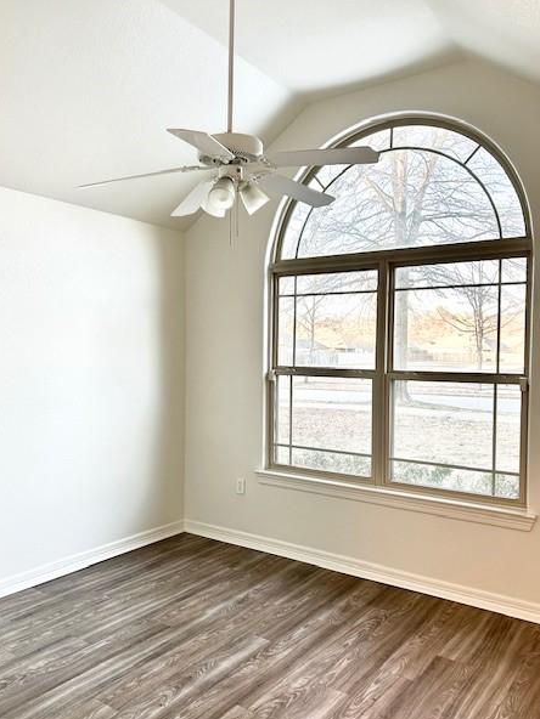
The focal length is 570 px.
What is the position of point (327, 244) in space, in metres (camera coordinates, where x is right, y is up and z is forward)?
(0.41, 0.82, 4.04)

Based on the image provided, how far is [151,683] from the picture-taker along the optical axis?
99.9 inches

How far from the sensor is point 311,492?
4013 mm

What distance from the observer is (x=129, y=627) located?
9.99ft

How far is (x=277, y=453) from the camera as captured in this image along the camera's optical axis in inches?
169

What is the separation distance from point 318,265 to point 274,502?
1762 millimetres

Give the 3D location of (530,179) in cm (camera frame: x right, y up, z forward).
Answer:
(146, 101, 320)

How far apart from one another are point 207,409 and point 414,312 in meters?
1.82

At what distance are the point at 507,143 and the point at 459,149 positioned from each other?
0.33 meters

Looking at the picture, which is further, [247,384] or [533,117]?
[247,384]

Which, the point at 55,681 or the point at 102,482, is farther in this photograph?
the point at 102,482

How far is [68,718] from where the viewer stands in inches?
90.2

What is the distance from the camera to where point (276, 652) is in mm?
2819

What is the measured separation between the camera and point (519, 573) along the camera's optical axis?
3.23m

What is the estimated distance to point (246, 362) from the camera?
14.2ft

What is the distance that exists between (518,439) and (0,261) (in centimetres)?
324

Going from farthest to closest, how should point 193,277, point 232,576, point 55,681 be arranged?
point 193,277 > point 232,576 > point 55,681

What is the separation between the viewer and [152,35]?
9.68 ft

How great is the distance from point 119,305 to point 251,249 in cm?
106

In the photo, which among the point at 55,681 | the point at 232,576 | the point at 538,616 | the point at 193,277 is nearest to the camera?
the point at 55,681

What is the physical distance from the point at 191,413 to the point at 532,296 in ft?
8.82

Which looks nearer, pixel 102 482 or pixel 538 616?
pixel 538 616

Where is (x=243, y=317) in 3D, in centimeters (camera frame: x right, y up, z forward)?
(-20, 32, 432)
